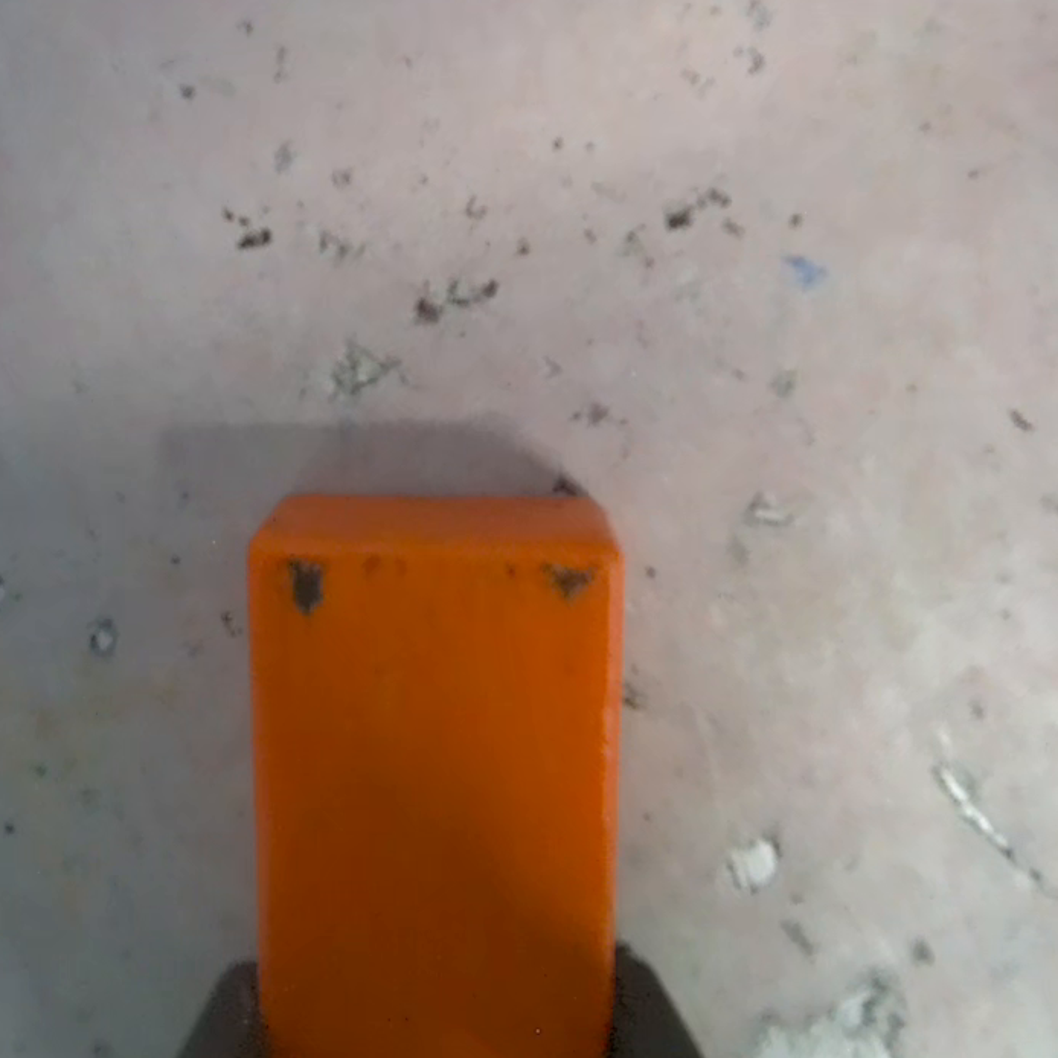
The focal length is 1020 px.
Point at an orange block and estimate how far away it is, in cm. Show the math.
Pixel: (430, 609)
Edges: (259, 872), (615, 872)
Span in the image = 615 - 259 = 356 px
Real span: about 2.7 cm
Depth = focal length * real span / span in the image = 1020 * 2.7 / 356 = 7.7 cm
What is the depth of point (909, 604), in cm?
8.7
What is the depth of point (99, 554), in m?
0.09
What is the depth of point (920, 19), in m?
0.08
